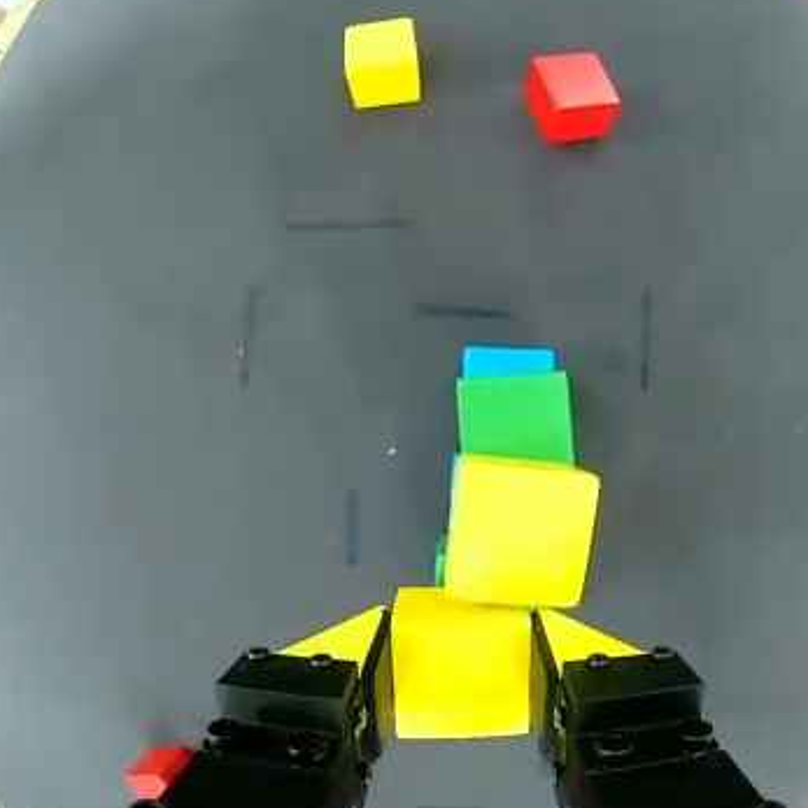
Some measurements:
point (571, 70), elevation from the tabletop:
2.9 centimetres
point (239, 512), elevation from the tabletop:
0.0 centimetres
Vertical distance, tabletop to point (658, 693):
12.7 centimetres
